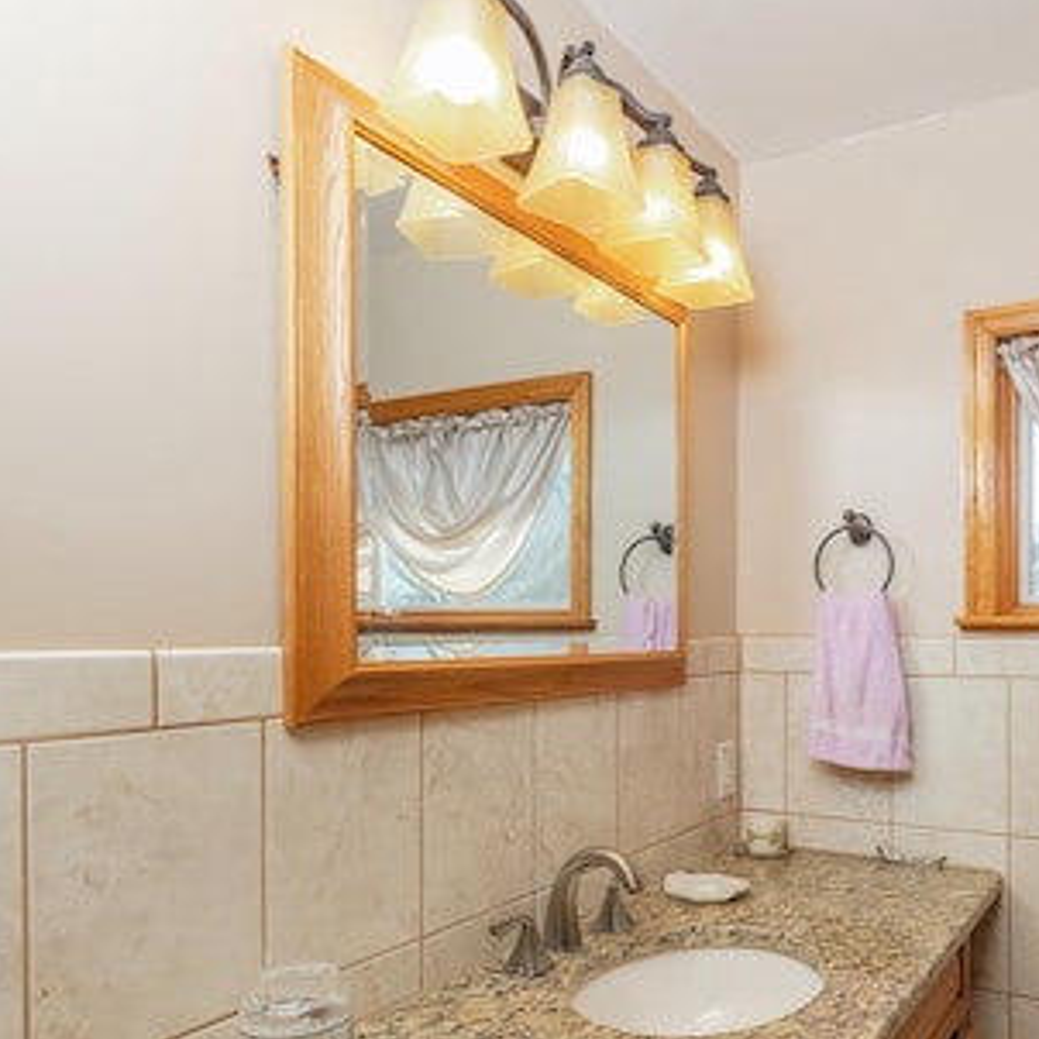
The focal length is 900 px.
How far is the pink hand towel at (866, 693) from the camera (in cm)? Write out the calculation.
Edges: (862, 590), (862, 772)
Physical span ≈ 36.2 cm
Apparent span = 772 − 590 = 182 px
Distance = focal length × physical span ÷ apparent span = 900 × 36.2 ÷ 182 = 179.0 cm
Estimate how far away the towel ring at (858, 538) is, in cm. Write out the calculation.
Edges: (810, 558), (897, 558)
Physical span ≈ 17.7 cm
Apparent span = 897 − 810 = 87 px
Distance = focal length × physical span ÷ apparent span = 900 × 17.7 ÷ 87 = 183.1 cm
